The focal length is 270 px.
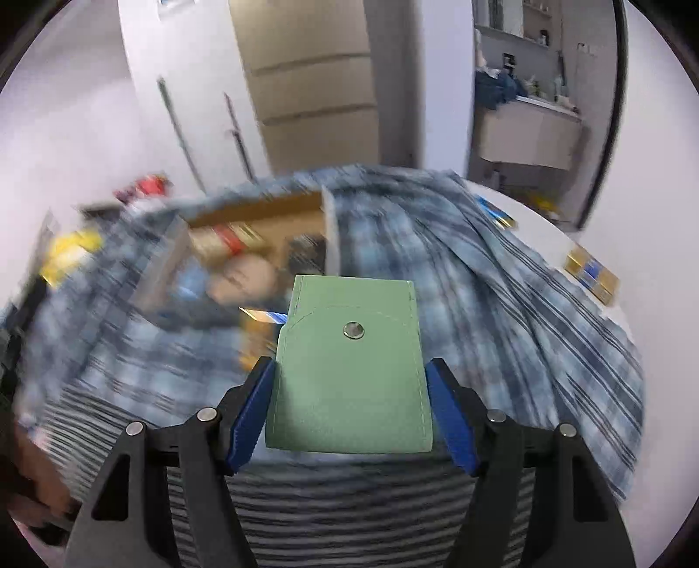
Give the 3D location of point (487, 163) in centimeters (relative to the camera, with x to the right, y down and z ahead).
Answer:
(99.5, -92.0, 158.4)

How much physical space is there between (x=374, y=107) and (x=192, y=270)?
3.458 ft

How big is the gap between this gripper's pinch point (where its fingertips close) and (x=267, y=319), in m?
0.113

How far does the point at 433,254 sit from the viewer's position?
0.309 m

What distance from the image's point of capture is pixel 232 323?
270 mm

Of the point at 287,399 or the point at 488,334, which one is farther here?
the point at 488,334

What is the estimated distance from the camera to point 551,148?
1080 mm

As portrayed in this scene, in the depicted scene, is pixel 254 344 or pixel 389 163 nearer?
pixel 254 344

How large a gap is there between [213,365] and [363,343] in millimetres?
197

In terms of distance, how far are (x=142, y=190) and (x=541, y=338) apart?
3.352 meters

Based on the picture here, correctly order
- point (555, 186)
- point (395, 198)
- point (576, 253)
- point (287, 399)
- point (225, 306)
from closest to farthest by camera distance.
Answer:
point (287, 399), point (225, 306), point (576, 253), point (395, 198), point (555, 186)

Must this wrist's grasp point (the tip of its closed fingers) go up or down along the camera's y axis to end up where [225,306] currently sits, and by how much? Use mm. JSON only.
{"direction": "up", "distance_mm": 23}

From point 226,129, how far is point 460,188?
165.1 centimetres

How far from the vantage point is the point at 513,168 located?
161.5 centimetres

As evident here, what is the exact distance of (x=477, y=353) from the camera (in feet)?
0.731

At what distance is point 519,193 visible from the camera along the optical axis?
1.696 m

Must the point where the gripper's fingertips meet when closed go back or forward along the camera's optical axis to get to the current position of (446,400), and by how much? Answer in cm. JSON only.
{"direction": "back", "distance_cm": 4.1}

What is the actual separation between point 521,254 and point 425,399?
295 millimetres

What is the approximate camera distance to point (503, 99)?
87.9 centimetres

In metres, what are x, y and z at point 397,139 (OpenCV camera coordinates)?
(0.306, -0.952, 1.465)

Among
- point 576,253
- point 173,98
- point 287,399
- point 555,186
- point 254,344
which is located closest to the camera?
point 287,399

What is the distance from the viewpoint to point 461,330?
240 mm

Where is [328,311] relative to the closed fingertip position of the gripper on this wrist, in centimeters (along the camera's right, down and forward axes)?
(-1.1, -2.7, 0.4)

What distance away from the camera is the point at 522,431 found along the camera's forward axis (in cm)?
6.2

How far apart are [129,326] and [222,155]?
5.355ft

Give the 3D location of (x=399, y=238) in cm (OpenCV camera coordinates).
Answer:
(6.5, -6.9, 33.8)
